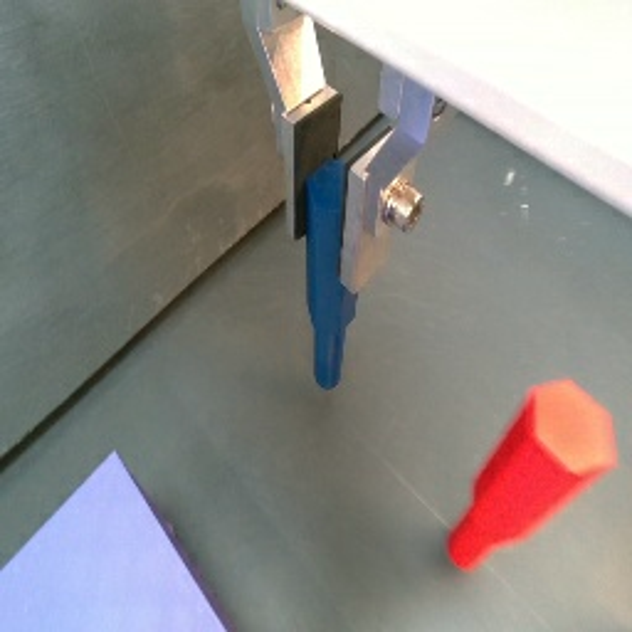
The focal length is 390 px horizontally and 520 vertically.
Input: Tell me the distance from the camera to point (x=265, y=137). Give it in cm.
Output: About 28.5 cm
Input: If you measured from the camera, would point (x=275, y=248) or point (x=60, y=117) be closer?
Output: Point (x=60, y=117)
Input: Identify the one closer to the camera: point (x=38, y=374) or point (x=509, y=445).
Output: Point (x=509, y=445)
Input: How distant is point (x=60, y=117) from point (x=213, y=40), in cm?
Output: About 10.6 cm
